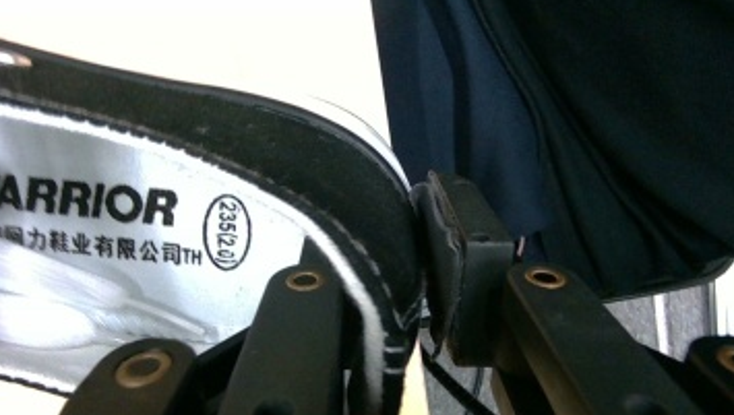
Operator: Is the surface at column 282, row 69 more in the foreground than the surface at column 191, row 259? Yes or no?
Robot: no
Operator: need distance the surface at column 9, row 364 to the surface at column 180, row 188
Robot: 6.7cm
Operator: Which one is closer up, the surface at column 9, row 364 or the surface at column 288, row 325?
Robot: the surface at column 288, row 325
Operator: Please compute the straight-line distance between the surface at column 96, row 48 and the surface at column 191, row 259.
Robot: 7.2cm
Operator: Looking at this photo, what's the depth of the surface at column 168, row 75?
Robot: 14.2cm
